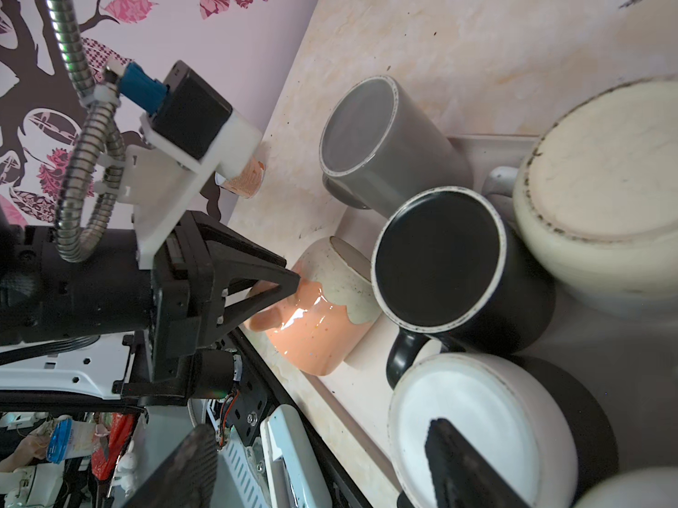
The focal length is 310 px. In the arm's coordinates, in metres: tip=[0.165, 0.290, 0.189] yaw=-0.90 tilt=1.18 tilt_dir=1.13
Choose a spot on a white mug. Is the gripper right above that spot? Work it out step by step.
White mug: at (479, 429)
Going straight down, the gripper lands at: (512, 440)
Offset right in the image ≈ 0.020 m (measured parallel to the ground, though from here the point appears left of the landing spot)
Offset up in the image ≈ 0.003 m
Image right, in the arm's axes = (cos(yaw), sin(yaw)) = (cos(-0.90), sin(-0.90)) = (0.622, -0.783)
Image up, in the arm's axes = (-sin(yaw), cos(yaw)) = (0.783, 0.622)
Move = offset right × image right + offset up × image up = 0.020 × (0.622, -0.783) + 0.003 × (0.783, 0.622) = (0.015, -0.014) m
Goal = tip + move = (0.165, 0.290) + (0.015, -0.014) = (0.180, 0.276) m
Distance to move = √(0.015² + (-0.014)²) = 0.021 m
Lined up (within 0.02 m)? 0.021 ≥ 0.02, so no
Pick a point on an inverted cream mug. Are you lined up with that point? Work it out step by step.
Inverted cream mug: at (641, 157)
Going straight down, the gripper lands at: (512, 440)
Offset right in the image ≈ 0.104 m
Offset up in the image ≈ 0.090 m
Image right, in the arm's axes = (cos(yaw), sin(yaw)) = (cos(-0.90), sin(-0.90)) = (0.622, -0.783)
Image up, in the arm's axes = (-sin(yaw), cos(yaw)) = (0.783, 0.622)
Move = offset right × image right + offset up × image up = 0.104 × (0.622, -0.783) + 0.090 × (0.783, 0.622) = (0.135, -0.025) m
Goal = tip + move = (0.165, 0.290) + (0.135, -0.025) = (0.300, 0.265) m
Distance to move = √(0.135² + (-0.025)²) = 0.137 m
Lined up (within 0.02 m)? 0.137 ≥ 0.02, so no
